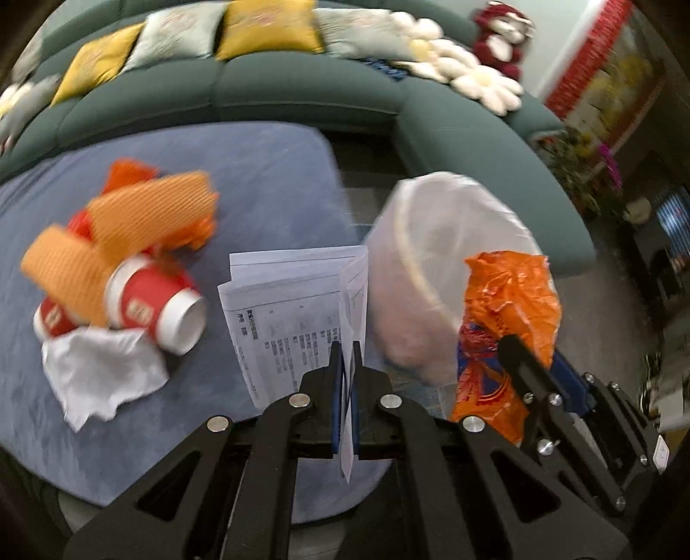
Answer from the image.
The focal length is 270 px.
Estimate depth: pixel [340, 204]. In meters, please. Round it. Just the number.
0.36
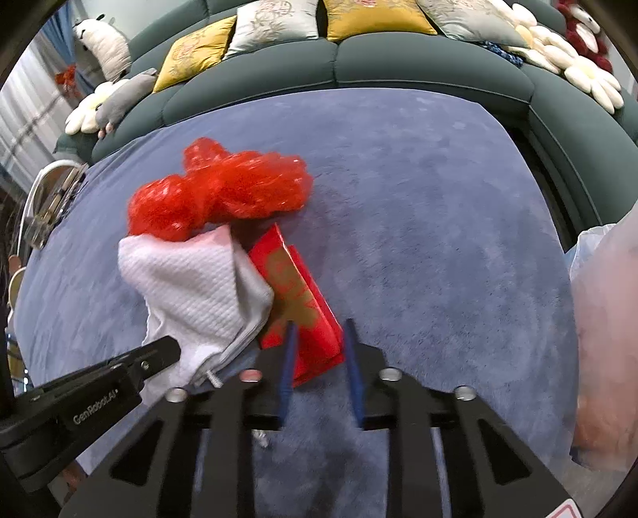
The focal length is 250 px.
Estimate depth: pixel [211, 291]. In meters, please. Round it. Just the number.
0.14
